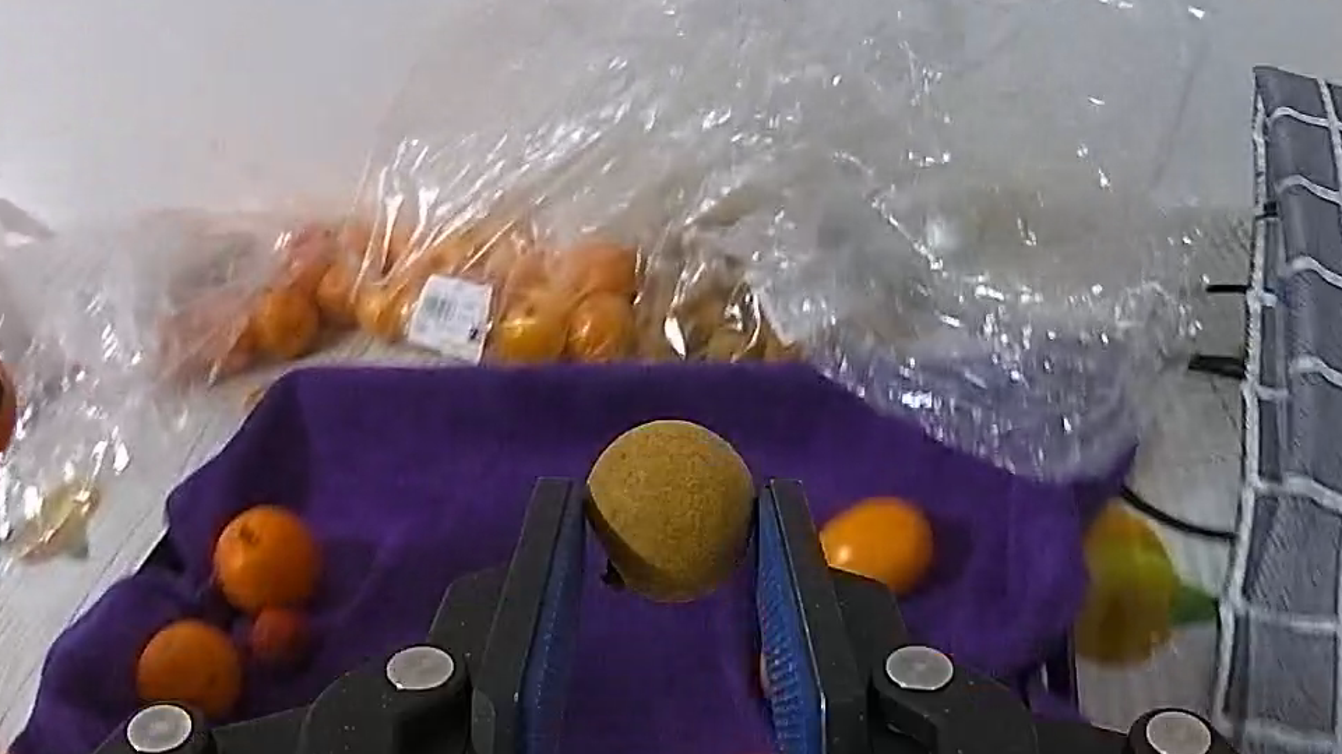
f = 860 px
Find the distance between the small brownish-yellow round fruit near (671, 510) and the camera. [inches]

4.3 inches

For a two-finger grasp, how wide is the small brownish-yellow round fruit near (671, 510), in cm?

2.2 centimetres

